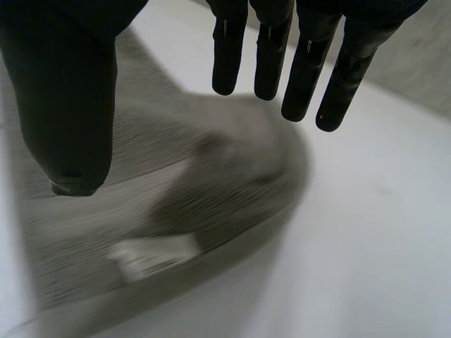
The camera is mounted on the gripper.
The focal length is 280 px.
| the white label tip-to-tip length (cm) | 5.8 |
